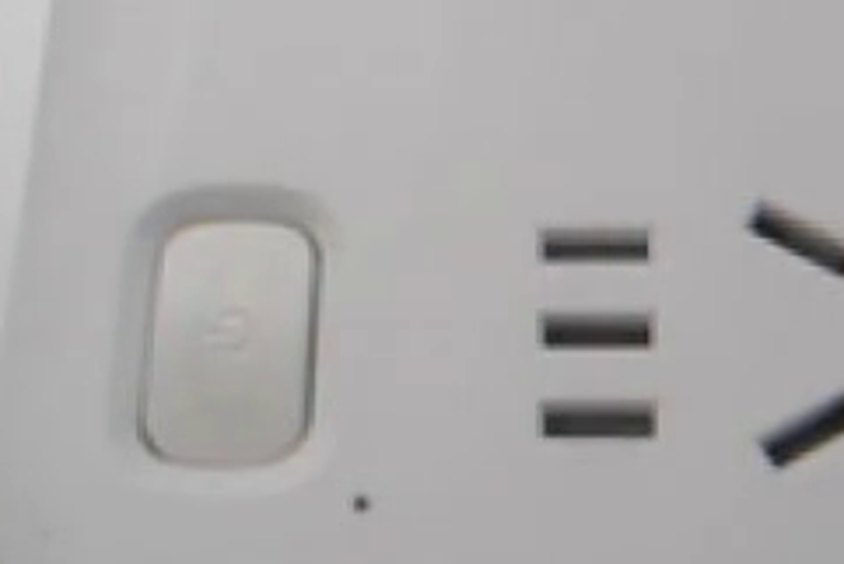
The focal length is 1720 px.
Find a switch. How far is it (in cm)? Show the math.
Pixel: (232, 331)
Edge pixels: (221, 468), (235, 223)
Size in the image = √((235 − 221)² + (468 − 223)²) = 245 px
Actual size ≈ 1.6 cm
Distance = focal length × actual size ÷ size in the image = 1720 × 1.6 ÷ 245 = 11.2 cm
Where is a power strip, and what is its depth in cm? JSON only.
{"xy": [509, 190], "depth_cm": 11.2}
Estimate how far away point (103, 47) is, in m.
0.12
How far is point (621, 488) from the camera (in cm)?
10.4
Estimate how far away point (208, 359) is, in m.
0.11
